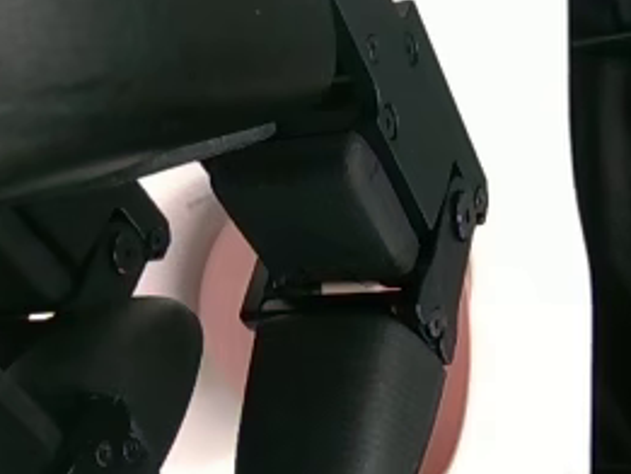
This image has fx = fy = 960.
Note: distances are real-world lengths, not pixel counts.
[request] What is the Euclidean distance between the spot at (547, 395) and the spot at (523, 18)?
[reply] About 26.8 cm
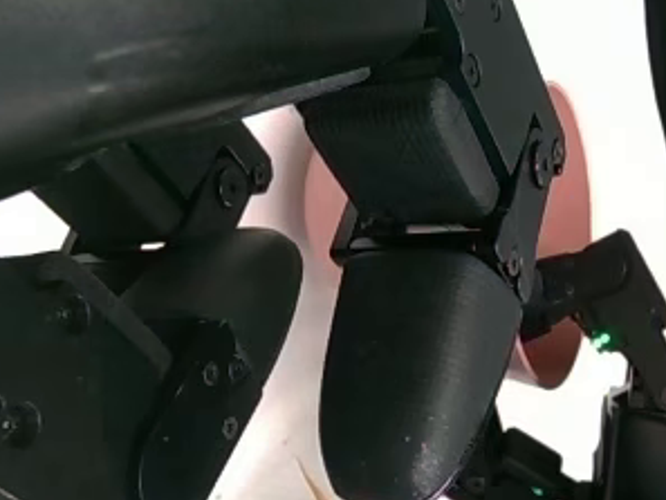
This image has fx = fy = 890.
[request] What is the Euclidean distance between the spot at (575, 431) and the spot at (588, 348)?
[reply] About 6.1 cm
